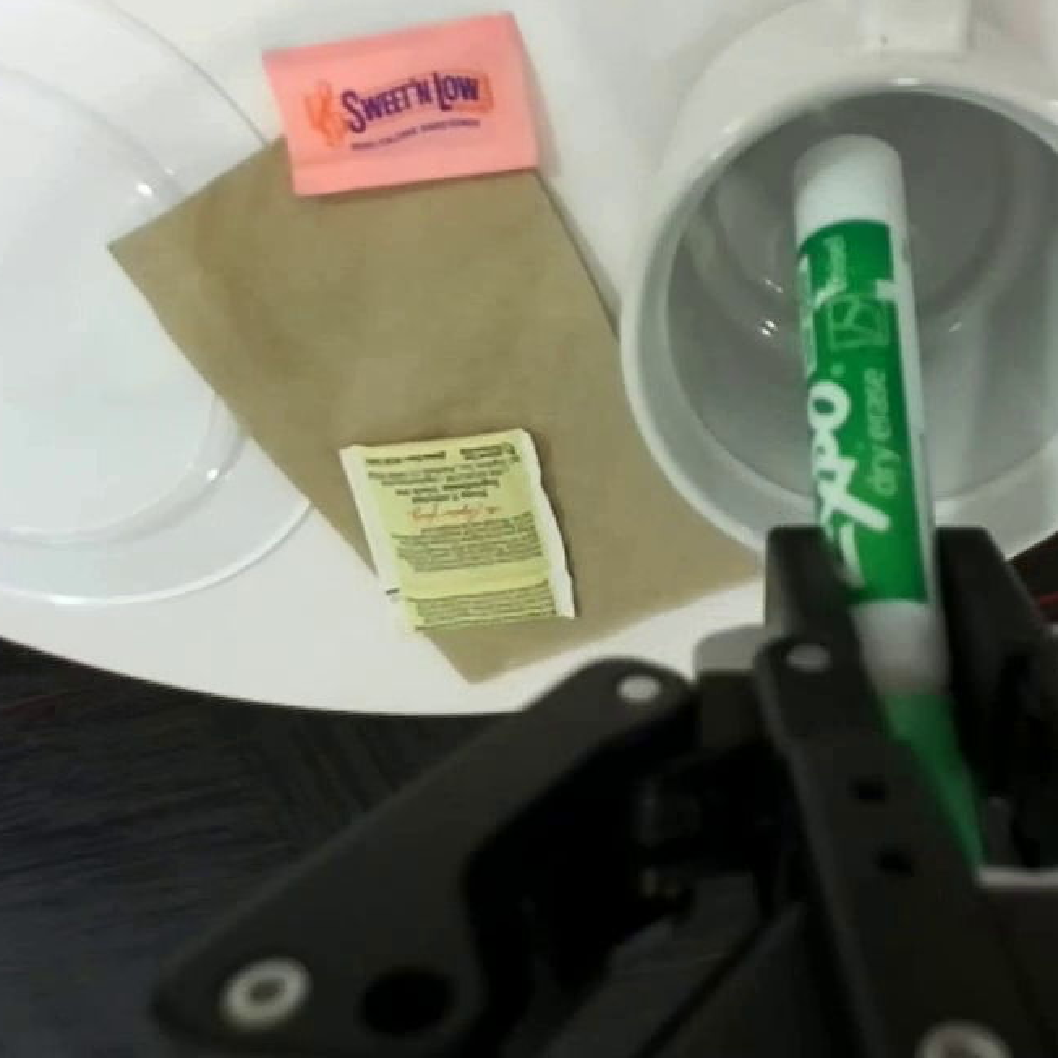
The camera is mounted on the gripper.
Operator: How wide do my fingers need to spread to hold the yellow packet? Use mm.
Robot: 56 millimeters
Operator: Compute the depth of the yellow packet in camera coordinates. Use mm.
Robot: 341 millimeters
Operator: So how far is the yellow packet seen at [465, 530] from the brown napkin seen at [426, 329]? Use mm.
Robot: 62 millimeters
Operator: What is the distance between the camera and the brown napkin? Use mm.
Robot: 312 millimeters
